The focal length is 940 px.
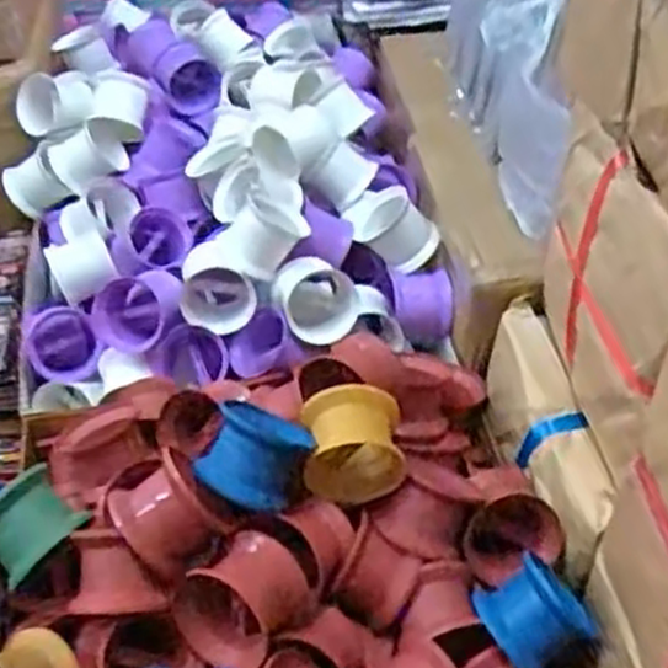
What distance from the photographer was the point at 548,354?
1.219 m

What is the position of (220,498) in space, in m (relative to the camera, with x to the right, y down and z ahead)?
(-0.118, 0.171, 0.984)

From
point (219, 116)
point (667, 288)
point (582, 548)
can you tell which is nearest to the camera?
point (667, 288)

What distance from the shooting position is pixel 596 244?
0.992m

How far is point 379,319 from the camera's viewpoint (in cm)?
133.4

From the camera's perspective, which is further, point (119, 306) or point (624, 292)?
point (119, 306)

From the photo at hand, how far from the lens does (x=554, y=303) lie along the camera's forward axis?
1.180 m

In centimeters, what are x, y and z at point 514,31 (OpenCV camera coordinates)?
(23.4, -39.2, 120.8)

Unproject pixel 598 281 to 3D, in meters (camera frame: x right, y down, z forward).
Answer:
(0.281, -0.056, 1.002)

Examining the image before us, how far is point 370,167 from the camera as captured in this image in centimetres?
145.1

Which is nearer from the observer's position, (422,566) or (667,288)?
(667,288)

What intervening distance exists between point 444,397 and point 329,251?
0.334 meters

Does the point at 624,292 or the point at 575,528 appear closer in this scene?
the point at 624,292

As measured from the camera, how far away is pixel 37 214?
1.581m

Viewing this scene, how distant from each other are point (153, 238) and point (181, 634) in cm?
73.4

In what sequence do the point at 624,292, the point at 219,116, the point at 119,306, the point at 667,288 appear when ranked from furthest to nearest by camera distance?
the point at 219,116
the point at 119,306
the point at 624,292
the point at 667,288

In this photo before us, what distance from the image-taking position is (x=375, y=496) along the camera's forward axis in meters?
1.037

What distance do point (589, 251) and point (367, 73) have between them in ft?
2.881

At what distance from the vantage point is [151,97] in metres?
1.654

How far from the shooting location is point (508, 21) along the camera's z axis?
1212 mm

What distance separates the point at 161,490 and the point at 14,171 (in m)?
0.900

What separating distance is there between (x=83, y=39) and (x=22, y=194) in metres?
0.451

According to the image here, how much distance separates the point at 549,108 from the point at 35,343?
0.797m
